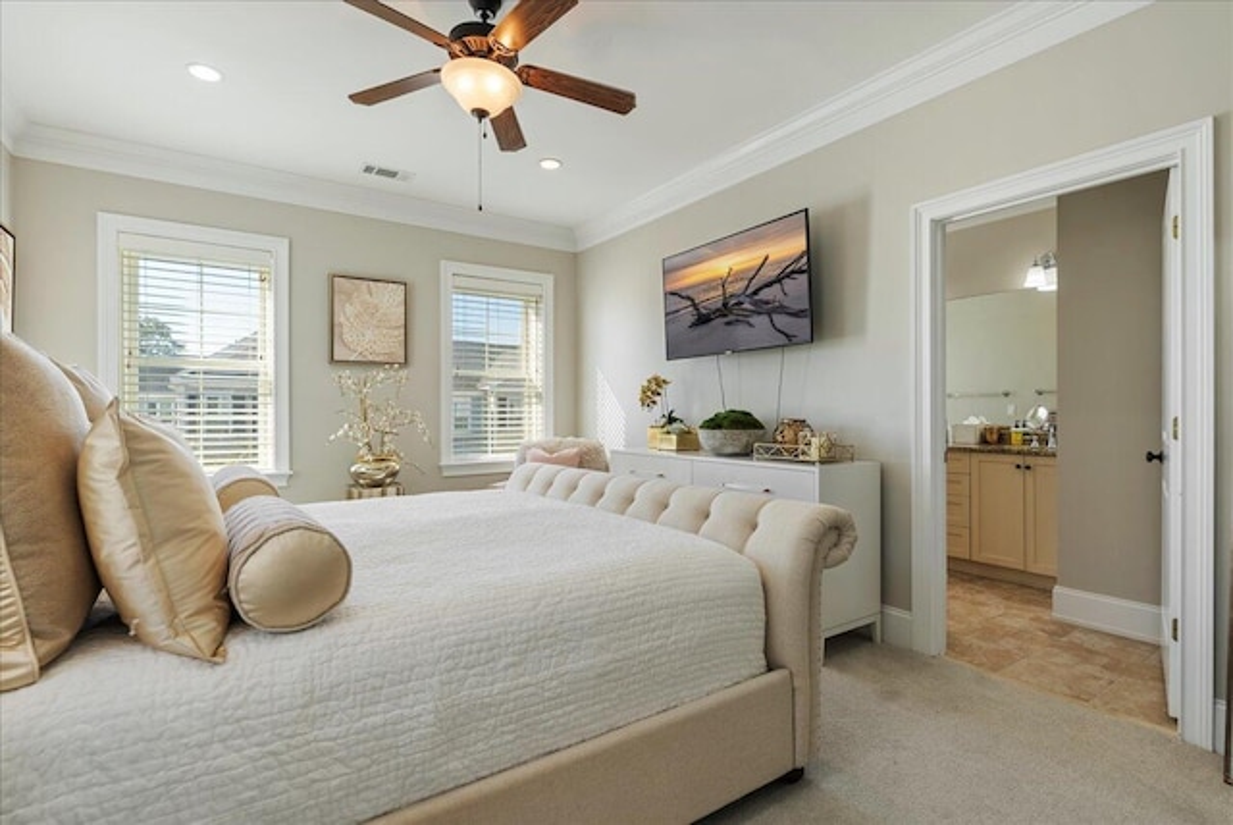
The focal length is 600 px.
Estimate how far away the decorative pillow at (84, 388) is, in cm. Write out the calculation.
Edge pixels: (57, 361), (93, 423)
Actual size ~ 16.2 cm
Apparent size = sqrt((93 - 57)**2 + (423 - 361)**2) = 72 px
Depth = focal length * actual size / apparent size = 600 * 16.2 / 72 = 135.0 cm
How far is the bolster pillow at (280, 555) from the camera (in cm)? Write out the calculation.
Edge pixels: (278, 496), (278, 633)
Actual size ~ 25.4 cm
Apparent size = 633 - 496 = 137 px
Depth = focal length * actual size / apparent size = 600 * 25.4 / 137 = 111.2 cm
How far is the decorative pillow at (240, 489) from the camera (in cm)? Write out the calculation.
Edge pixels: (217, 501), (273, 484)
Actual size ~ 17.9 cm
Apparent size = sqrt((273 - 217)**2 + (501 - 484)**2) = 59 px
Depth = focal length * actual size / apparent size = 600 * 17.9 / 59 = 182.0 cm
